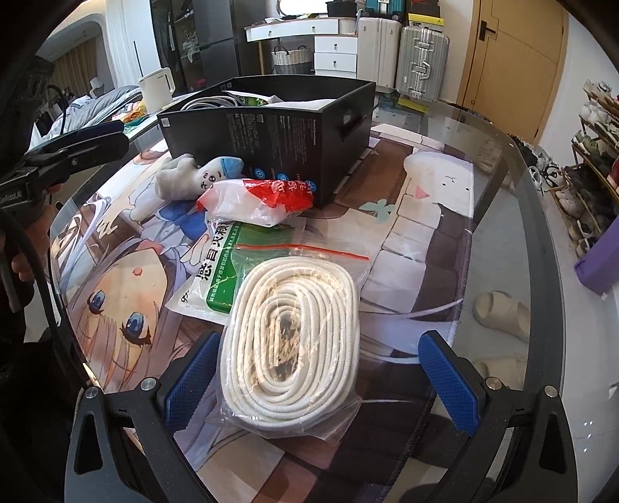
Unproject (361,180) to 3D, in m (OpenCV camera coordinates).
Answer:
(0.034, -0.075, 0.191)

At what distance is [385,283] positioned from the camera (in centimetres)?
13.7

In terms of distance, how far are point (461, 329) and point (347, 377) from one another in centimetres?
8.2

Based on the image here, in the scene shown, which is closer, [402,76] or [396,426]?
[396,426]

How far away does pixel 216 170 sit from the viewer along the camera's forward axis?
5.98 inches

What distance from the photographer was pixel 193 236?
158mm

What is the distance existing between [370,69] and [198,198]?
185.4cm

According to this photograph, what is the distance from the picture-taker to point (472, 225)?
0.166 metres

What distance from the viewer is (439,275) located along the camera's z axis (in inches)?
5.48

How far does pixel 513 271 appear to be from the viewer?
0.146 m

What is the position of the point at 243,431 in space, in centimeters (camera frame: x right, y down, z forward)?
(-3.7, 7.9, 9.0)

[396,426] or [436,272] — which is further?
[436,272]

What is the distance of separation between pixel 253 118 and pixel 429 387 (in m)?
0.188

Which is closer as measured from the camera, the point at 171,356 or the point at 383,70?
the point at 171,356

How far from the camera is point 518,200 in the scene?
7.85 inches

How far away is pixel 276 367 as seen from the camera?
90 millimetres

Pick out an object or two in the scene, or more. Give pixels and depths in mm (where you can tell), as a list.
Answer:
- green-white sachet (216, 278): 121 mm
- bagged white rope (296, 340)

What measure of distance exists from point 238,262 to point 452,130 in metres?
0.392
